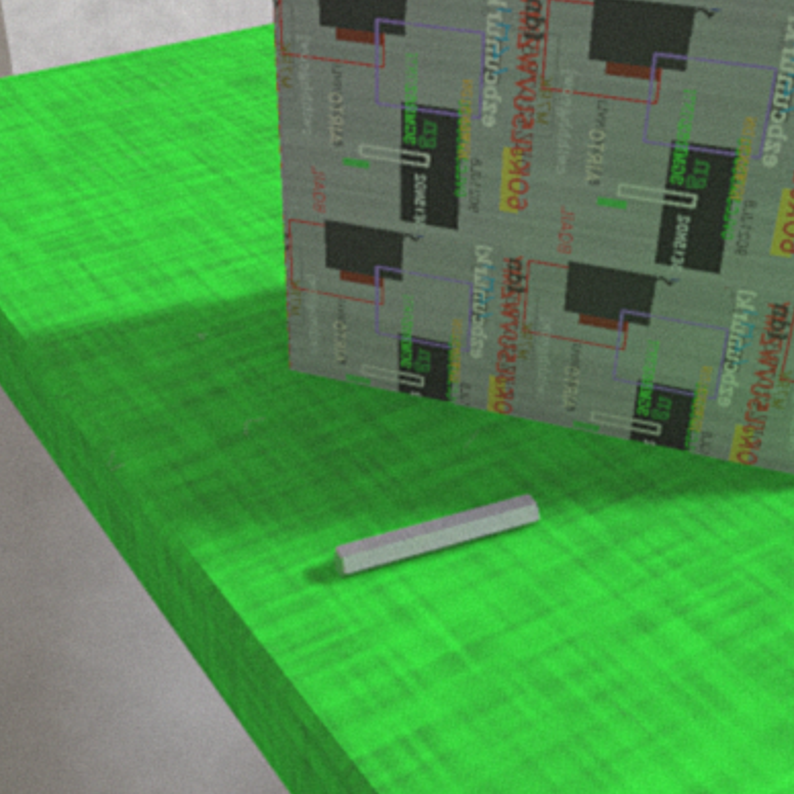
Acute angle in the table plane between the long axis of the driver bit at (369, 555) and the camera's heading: 66 degrees
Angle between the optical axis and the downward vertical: 56 degrees
